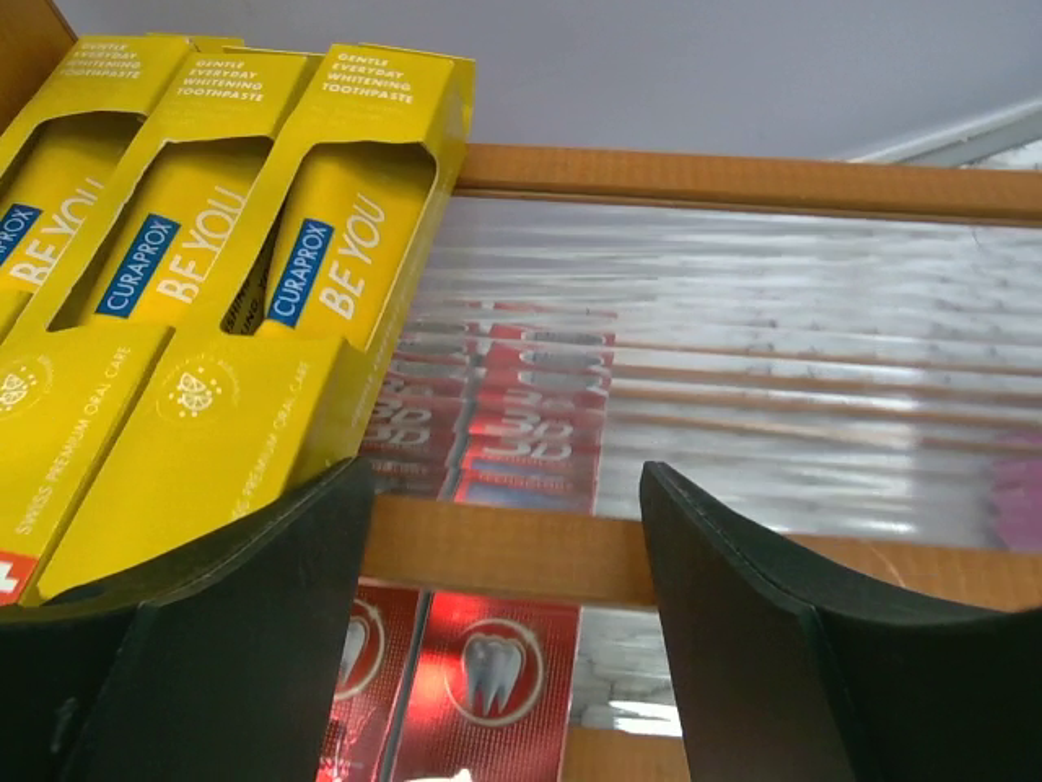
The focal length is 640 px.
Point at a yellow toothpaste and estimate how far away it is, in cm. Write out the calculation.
Pixel: (355, 199)
Endpoints: (281, 218), (400, 263)
Apparent span = √((400 - 281)² + (263 - 218)²) = 127 px
Actual span ≈ 3.0 cm
Distance = focal length × actual span / apparent span = 640 × 3.0 / 127 = 15.1 cm
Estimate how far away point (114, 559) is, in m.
0.11
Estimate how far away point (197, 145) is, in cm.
16.9
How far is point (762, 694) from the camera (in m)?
0.07
